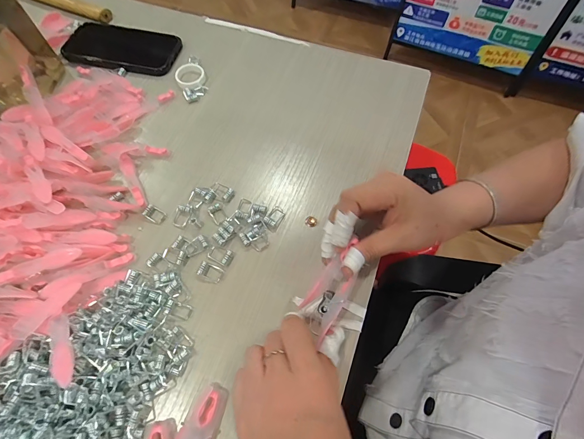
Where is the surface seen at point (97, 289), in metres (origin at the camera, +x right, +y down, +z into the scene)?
(-0.175, 0.063, 0.282)

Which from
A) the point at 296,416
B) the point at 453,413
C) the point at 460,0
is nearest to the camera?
the point at 296,416

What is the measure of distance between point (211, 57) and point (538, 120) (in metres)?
1.516

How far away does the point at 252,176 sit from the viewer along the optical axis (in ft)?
1.132

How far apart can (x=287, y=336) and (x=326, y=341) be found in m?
0.043

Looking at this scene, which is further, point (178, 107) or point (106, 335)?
point (178, 107)

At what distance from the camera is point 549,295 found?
8.82 inches

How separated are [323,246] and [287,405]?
118mm

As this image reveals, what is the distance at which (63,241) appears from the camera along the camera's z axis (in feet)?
0.953

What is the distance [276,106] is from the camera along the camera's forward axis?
0.398 metres

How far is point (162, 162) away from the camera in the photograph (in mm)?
355

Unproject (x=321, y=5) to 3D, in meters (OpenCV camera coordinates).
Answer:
(0.171, -1.217, 1.790)

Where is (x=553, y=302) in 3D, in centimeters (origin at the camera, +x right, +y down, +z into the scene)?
(18.3, 5.8, 22.0)

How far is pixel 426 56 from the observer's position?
1.507 metres

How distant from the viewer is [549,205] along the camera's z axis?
1.076 feet

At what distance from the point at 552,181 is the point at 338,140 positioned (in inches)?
8.89

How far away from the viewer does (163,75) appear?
1.361ft

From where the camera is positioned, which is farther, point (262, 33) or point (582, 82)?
point (582, 82)

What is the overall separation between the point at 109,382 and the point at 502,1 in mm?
1807

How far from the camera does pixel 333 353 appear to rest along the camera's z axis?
9.44 inches

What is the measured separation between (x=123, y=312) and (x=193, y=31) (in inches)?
15.48

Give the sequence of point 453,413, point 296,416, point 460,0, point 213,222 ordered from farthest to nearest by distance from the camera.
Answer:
1. point 460,0
2. point 213,222
3. point 453,413
4. point 296,416

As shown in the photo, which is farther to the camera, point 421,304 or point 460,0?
point 460,0
